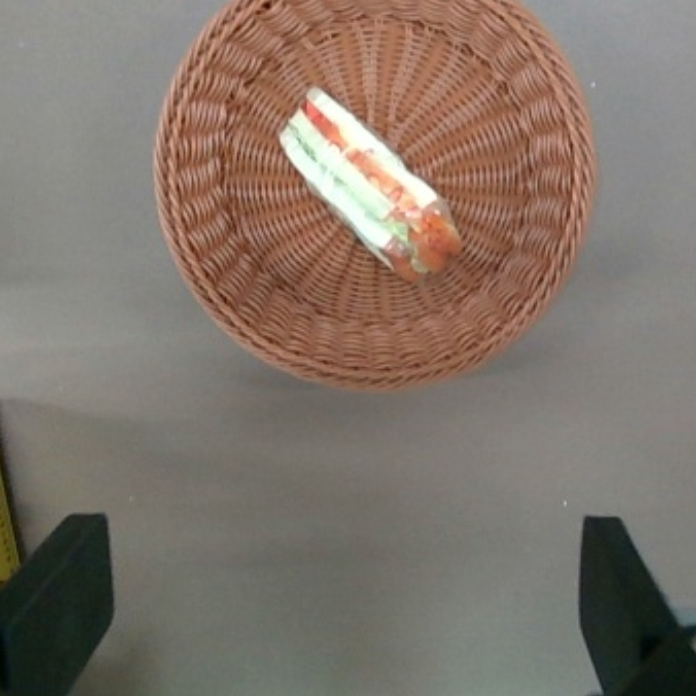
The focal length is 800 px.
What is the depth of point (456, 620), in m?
0.663
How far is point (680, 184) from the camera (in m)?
0.588
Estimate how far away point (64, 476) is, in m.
0.635
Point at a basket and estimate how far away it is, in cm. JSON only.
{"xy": [431, 54], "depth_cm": 56.1}
